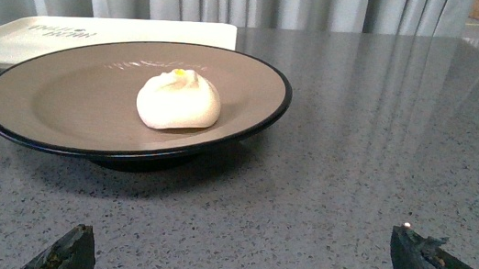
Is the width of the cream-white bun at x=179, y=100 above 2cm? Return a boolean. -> True
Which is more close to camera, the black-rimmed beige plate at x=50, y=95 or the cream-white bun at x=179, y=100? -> The cream-white bun.
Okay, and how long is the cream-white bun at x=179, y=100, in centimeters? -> 5.9cm.
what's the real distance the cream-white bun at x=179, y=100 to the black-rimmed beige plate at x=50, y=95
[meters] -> 0.116m.
